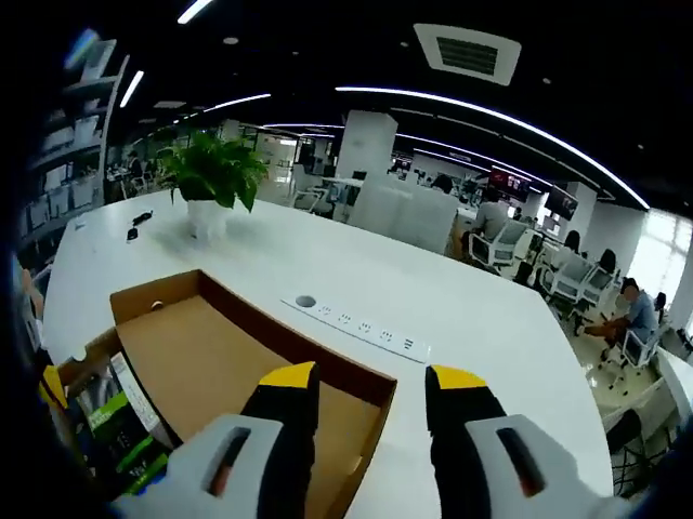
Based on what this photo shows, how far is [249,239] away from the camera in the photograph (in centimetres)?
65.6

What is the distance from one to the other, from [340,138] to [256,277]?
16.925 feet

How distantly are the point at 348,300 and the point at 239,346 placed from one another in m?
0.282

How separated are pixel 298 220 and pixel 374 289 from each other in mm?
573

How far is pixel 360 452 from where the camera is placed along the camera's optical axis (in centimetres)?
13.8

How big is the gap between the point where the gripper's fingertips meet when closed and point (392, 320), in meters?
0.320

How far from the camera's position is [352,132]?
4.708 meters

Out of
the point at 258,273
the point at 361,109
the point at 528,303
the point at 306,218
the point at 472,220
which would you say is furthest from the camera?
the point at 361,109

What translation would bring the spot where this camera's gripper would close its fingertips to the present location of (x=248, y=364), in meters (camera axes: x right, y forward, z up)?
(-0.132, 0.069, -0.050)

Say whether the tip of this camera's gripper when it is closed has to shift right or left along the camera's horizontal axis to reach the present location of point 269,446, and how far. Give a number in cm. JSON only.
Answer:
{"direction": "left", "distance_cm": 3.8}

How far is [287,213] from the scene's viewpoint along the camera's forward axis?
39.65 inches

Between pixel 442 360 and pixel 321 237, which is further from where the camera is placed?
pixel 321 237

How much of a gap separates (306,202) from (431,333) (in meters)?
3.182

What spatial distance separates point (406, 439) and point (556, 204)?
3513mm

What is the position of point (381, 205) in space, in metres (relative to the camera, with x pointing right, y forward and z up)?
(0.078, 1.034, 0.268)

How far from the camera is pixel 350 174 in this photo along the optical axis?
5.051 meters

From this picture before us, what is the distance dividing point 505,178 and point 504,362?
319.9 centimetres

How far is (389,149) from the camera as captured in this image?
4.895m

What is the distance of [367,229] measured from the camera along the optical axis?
1.066m

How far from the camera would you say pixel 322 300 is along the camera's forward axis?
457mm

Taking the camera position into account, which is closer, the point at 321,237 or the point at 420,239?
the point at 321,237

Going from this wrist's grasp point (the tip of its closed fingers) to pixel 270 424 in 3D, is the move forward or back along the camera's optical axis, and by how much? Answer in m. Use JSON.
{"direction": "back", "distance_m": 0.074}

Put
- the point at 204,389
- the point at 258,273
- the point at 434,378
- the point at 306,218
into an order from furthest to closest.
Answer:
the point at 306,218 > the point at 258,273 > the point at 204,389 > the point at 434,378

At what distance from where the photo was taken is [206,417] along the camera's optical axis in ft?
0.386

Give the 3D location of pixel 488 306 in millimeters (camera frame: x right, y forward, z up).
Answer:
(349, 567, -121)

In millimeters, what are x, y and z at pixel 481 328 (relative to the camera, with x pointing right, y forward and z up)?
(268, 463, -149)

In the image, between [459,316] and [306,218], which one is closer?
[459,316]
